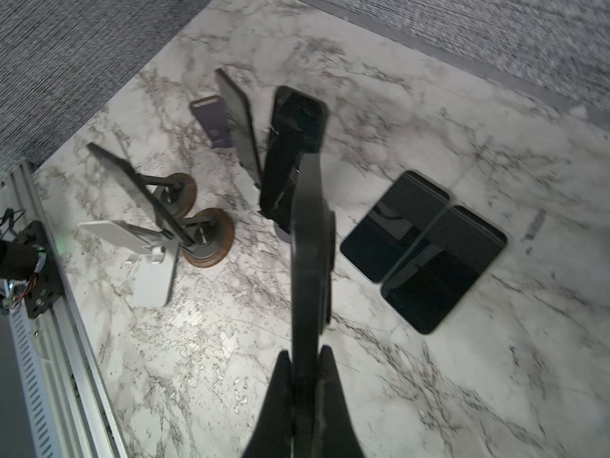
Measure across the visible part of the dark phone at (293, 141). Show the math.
Actual size ≈ 14.5 cm
Opposite edges: (277, 224), (303, 93)
Apparent size = sqrt((303 - 277)^2 + (224 - 93)^2) = 134 px
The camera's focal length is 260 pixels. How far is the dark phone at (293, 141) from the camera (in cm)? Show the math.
Distance from the camera = focal length * actual size / apparent size = 260 * 14.5 / 134 = 28.1 cm
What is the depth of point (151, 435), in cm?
33.9
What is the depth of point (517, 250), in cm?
29.6
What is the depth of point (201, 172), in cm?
47.2
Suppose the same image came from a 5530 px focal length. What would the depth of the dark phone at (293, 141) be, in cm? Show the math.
Distance from the camera = focal length * actual size / apparent size = 5530 * 14.5 / 134 = 598.4 cm
